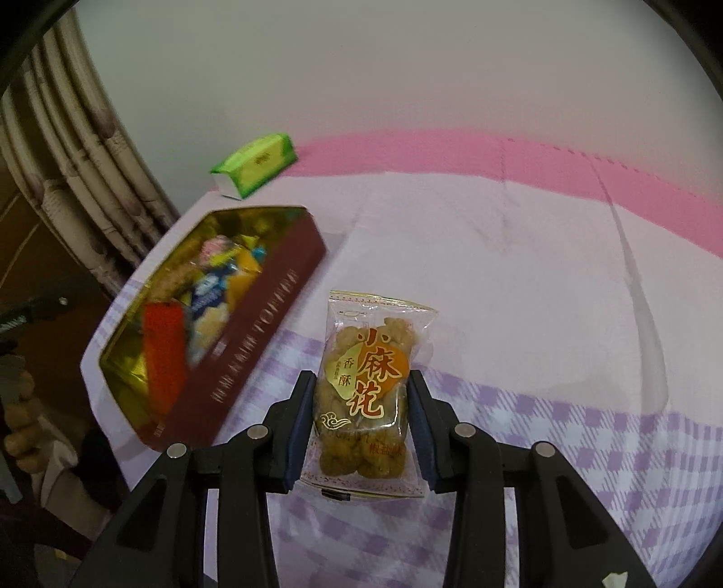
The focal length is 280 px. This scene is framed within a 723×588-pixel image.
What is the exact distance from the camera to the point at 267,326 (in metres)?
0.209

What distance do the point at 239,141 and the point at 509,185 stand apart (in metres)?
0.591

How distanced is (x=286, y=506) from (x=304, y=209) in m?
0.229

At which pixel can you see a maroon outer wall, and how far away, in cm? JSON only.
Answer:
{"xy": [262, 335], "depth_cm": 20.6}

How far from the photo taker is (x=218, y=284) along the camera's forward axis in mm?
255

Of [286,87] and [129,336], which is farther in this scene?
[286,87]

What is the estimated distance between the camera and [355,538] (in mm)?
116

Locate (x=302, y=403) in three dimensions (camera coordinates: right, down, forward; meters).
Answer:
(-0.019, 0.032, 0.088)

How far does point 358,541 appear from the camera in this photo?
0.115m

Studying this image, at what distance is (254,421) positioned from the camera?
0.175 meters

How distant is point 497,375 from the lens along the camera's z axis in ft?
0.510

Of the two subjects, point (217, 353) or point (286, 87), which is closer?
point (217, 353)

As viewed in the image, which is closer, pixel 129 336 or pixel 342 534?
pixel 342 534

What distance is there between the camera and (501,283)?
0.633ft

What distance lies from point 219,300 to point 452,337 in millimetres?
206

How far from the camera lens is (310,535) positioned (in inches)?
4.77

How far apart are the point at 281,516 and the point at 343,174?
15.40 inches

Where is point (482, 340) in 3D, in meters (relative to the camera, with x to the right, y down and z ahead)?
(0.081, 0.022, 0.172)
